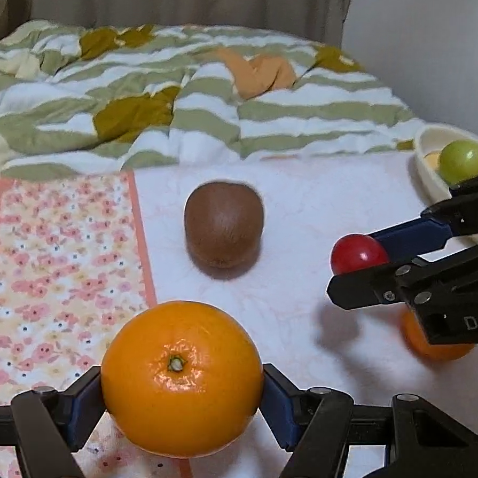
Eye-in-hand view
If rows were numbered upward starting from the bottom edge, which of the orange @ (181, 373) or the kiwi would be in a higher-numbered row?
the kiwi
Which of the kiwi or the orange @ (181, 373) has the larger y coordinate if y increases upward in the image?
the kiwi
